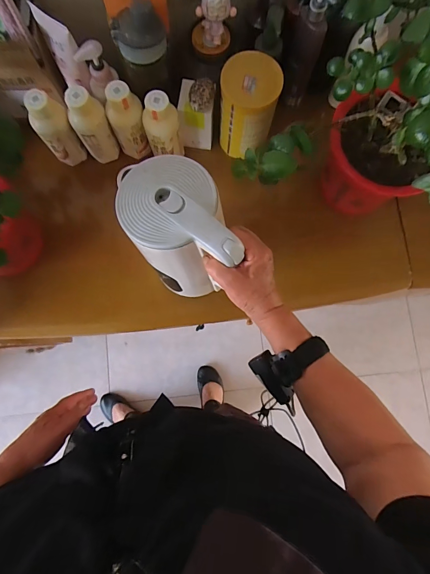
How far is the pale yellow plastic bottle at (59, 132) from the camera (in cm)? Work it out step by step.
Edge pixels: (33, 88), (72, 166)
Real size: about 15.8 cm
Size in pixels = sqrt((72 - 33)^2 + (166 - 88)^2) = 87 px
Focal length: about 330 px
Depth = focal length * real size / size in pixels = 330 * 15.8 / 87 = 59.9 cm
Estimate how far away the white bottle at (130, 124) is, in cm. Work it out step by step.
Edge pixels: (118, 80), (133, 158)
Real size: about 14.6 cm
Size in pixels = sqrt((133 - 118)^2 + (158 - 80)^2) = 79 px
Depth = focal length * real size / size in pixels = 330 * 14.6 / 79 = 61.0 cm
